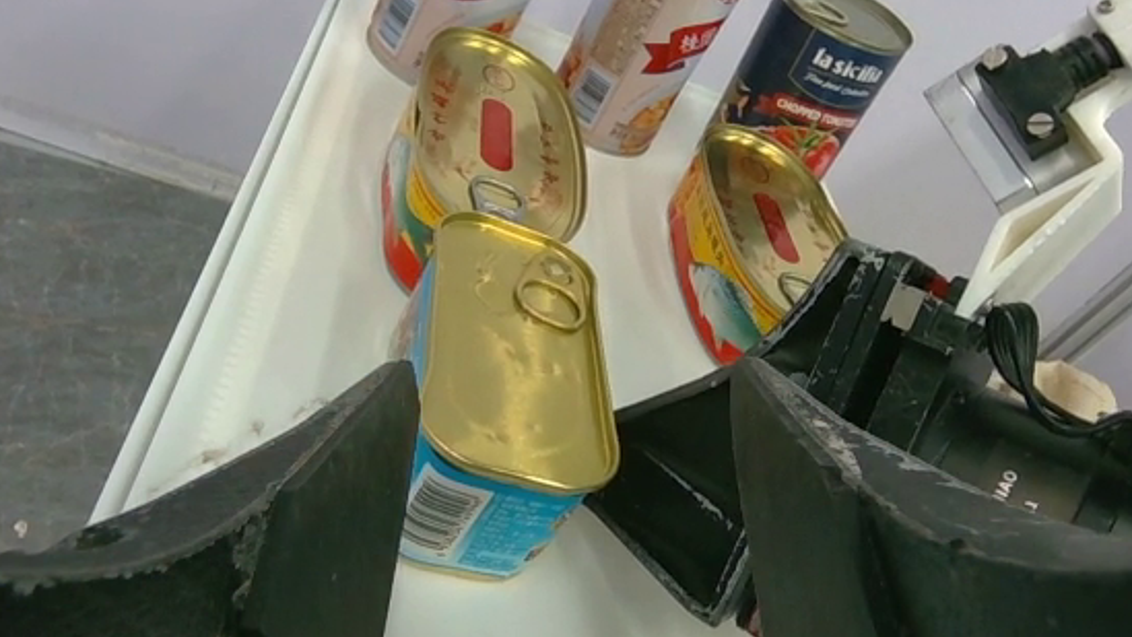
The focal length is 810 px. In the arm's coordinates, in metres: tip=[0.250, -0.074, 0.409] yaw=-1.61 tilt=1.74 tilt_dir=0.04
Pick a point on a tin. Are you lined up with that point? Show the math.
Tin: pixel (757, 227)
Where the gripper would land if lowered vertically: (422, 612)
Offset right in the picture ≈ 0.115 m
Offset up in the picture ≈ 0.186 m
Picture right, in the arm's axes = (cos(yaw), sin(yaw)) = (cos(-1.61), sin(-1.61)) = (-0.039, -0.999)
Picture up, in the arm's axes = (-sin(yaw), cos(yaw)) = (0.999, -0.039)
Move = offset right × picture right + offset up × picture up = 0.115 × (-0.039, -0.999) + 0.186 × (0.999, -0.039) = (0.181, -0.122) m
New position = tip + move = (0.250, -0.074) + (0.181, -0.122) = (0.431, -0.196) m
Distance to move = √(0.181² + (-0.122)²) = 0.218 m
Lined up (within 0.02 m)? 0.218 ≥ 0.02, so no
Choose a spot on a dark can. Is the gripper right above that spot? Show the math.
Dark can: pixel (825, 48)
Where the gripper would land if lowered vertically: (422, 612)
Offset right in the picture ≈ 0.132 m
Offset up in the picture ≈ 0.266 m
Picture right, in the arm's axes = (cos(yaw), sin(yaw)) = (cos(-1.61), sin(-1.61)) = (-0.039, -0.999)
Picture up, in the arm's axes = (-sin(yaw), cos(yaw)) = (0.999, -0.039)
Move = offset right × picture right + offset up × picture up = 0.132 × (-0.039, -0.999) + 0.266 × (0.999, -0.039) = (0.261, -0.142) m
New position = tip + move = (0.250, -0.074) + (0.261, -0.142) = (0.511, -0.216) m
Distance to move = √(0.261² + (-0.142)²) = 0.297 m
Lined up (within 0.02 m)? 0.297 ≥ 0.02, so no
